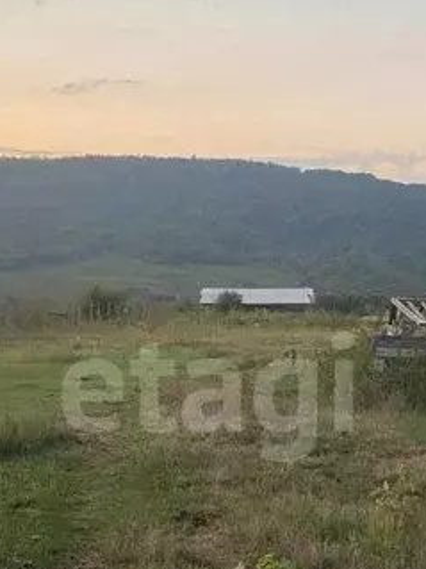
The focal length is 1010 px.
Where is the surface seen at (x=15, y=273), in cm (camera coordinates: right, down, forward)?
(-1176, -56, 6068)

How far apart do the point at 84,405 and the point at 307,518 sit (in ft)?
23.0

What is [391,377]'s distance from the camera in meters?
13.4

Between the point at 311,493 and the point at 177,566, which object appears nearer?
the point at 177,566

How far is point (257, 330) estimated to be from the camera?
90.7 ft

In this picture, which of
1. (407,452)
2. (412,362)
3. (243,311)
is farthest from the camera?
(243,311)

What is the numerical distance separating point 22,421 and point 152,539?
4.71 metres

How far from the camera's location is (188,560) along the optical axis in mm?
6092

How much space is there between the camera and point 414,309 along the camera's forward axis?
19.4 meters

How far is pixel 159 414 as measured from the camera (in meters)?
12.5

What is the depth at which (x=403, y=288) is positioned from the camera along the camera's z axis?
195 ft

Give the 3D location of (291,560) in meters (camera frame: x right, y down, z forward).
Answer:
(0.47, 1.64, 5.90)

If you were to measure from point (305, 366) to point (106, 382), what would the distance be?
324 centimetres

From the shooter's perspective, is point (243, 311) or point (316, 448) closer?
point (316, 448)

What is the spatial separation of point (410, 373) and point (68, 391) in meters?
5.21

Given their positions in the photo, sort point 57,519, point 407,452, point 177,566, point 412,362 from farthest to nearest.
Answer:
point 412,362, point 407,452, point 57,519, point 177,566

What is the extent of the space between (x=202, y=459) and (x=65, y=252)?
66.9 m

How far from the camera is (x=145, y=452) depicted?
32.1ft

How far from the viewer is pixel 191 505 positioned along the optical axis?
25.3 feet

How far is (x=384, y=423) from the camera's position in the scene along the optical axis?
11517 millimetres

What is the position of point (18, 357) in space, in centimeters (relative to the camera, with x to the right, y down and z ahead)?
(-395, 150, 2059)

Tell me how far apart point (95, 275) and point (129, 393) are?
54.1m

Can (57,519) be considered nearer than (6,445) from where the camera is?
Yes
